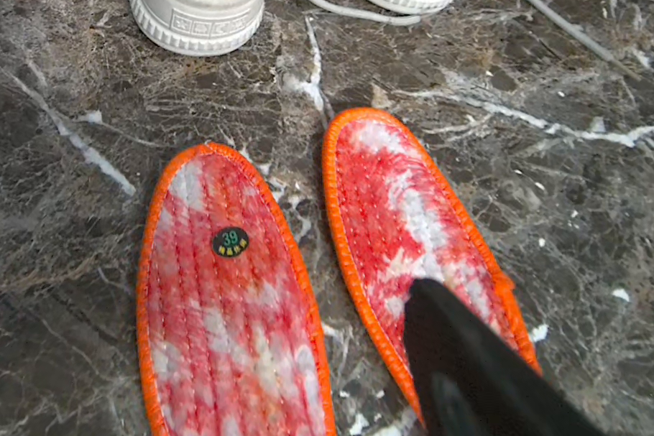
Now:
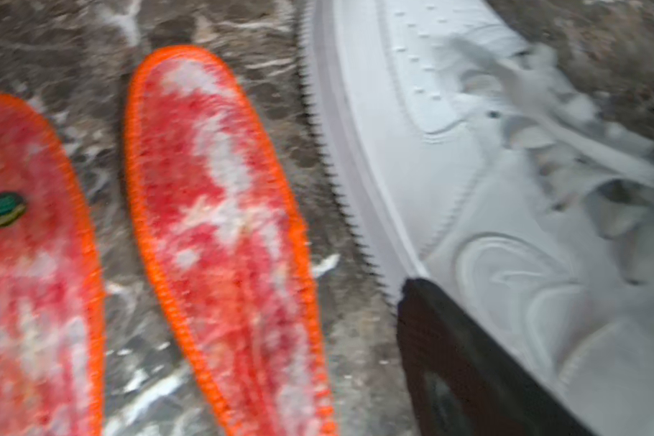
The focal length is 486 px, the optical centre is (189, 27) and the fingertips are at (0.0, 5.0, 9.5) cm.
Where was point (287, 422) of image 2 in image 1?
out of view
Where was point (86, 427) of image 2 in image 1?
out of view
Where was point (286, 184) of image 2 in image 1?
[483, 244]
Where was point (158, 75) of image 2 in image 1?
[348, 134]
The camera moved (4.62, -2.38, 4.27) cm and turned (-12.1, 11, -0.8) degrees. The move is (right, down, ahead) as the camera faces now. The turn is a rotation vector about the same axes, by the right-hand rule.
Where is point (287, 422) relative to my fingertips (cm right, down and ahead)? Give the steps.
Match in image 1: out of view, so can't triangulate
Depth by eye ~ 18.2 cm
Right of the camera ~ 3.7 cm
Down from the camera ~ 13.9 cm
Offset = (right, down, depth) - fingertips = (3.7, 13.9, 18.2) - (0.0, 5.0, 9.5) = (3.7, 8.9, 8.7) cm
Would closing now pinch that exact spot? no
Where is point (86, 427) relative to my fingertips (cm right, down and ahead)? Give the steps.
Match in image 1: out of view, so can't triangulate
Depth by eye ~ 16.6 cm
Right of the camera ~ -3.5 cm
Down from the camera ~ 12.9 cm
Offset = (right, down, depth) - fingertips = (-3.5, 12.9, 16.6) - (0.0, 5.0, 9.5) = (-3.5, 7.9, 7.1) cm
Would closing now pinch that exact spot? no
